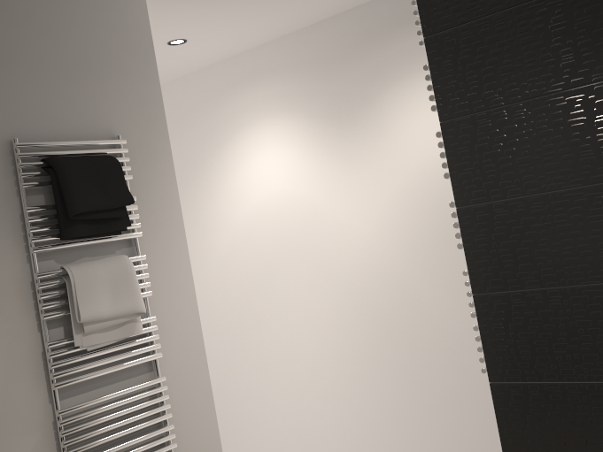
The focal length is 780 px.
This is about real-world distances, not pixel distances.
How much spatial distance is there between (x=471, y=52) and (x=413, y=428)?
7.71ft

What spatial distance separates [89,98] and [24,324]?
88 cm

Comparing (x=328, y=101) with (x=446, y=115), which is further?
(x=328, y=101)

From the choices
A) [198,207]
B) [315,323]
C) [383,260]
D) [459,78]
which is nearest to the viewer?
[459,78]

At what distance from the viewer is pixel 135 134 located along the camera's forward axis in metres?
3.07

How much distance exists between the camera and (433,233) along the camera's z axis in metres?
3.96

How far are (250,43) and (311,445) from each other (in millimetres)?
2356

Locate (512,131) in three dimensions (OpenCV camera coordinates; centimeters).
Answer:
(63, -29, 238)

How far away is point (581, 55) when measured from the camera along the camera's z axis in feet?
7.32

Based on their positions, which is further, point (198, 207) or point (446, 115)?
point (198, 207)

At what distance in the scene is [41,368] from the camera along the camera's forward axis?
2628 millimetres

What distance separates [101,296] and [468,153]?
4.39ft

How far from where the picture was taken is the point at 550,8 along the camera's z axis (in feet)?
7.45

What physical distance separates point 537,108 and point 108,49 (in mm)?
1641

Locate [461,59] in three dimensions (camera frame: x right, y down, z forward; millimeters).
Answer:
(501, -521, 2460)

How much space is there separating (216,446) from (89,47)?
1652 millimetres

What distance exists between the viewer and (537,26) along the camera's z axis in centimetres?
230

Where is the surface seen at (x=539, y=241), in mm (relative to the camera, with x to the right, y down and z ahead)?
(706, 43, 2372)

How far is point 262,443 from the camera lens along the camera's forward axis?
4885 mm

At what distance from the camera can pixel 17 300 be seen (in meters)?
2.59

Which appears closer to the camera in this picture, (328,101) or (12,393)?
(12,393)

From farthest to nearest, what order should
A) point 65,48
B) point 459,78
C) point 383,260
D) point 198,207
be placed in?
point 198,207 → point 383,260 → point 65,48 → point 459,78

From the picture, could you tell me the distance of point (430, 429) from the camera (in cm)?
410
